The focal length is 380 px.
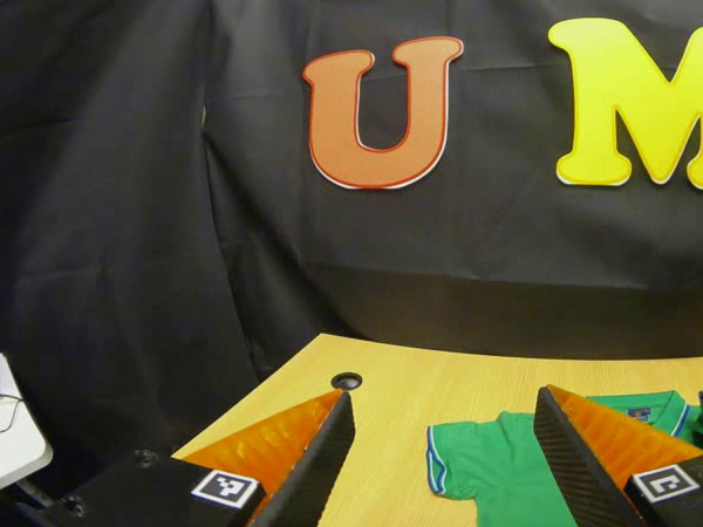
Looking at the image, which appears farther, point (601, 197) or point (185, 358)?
point (185, 358)

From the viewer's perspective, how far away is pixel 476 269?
56.1 centimetres

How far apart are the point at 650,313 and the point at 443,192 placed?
1.319 ft

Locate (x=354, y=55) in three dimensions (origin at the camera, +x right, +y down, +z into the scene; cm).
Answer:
(-1.8, -41.6, 57.7)

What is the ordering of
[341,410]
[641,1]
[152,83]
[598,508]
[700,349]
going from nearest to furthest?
1. [598,508]
2. [341,410]
3. [641,1]
4. [700,349]
5. [152,83]

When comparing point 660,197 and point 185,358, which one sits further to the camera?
point 185,358

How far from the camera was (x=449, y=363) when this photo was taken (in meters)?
0.608

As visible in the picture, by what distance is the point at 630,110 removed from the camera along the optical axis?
14.68 inches

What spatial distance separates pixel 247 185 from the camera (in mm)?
721

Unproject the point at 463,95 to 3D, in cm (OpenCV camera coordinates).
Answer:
(15.8, -29.1, 49.7)

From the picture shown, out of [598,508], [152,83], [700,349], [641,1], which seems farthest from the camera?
[152,83]

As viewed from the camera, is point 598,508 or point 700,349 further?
point 700,349

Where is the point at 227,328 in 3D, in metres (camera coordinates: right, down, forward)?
(-0.285, 0.165, 0.806)

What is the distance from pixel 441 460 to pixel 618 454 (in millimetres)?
376

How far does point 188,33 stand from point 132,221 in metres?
0.496

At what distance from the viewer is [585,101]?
0.404 metres

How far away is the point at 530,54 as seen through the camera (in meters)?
0.429

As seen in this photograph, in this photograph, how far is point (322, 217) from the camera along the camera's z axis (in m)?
0.671

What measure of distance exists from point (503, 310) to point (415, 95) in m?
0.423

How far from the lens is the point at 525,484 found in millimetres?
320

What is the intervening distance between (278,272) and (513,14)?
0.695m

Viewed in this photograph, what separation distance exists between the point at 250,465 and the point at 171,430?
81.8 cm

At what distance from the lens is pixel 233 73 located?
0.672 m
